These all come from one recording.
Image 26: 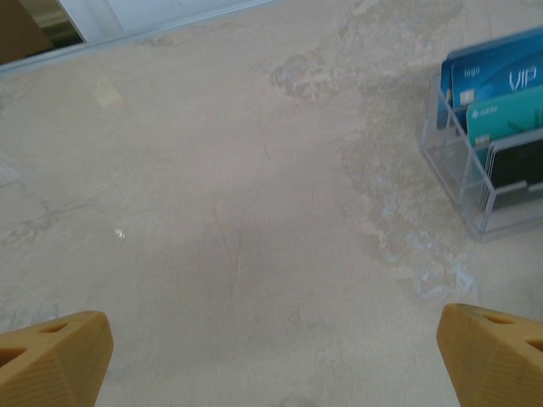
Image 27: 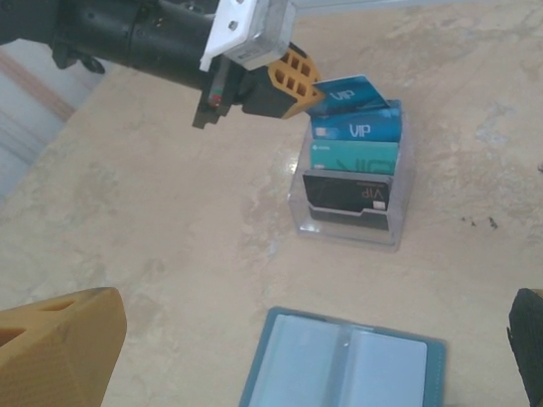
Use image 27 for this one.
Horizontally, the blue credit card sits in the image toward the right.
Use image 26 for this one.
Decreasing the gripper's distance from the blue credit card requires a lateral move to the right.
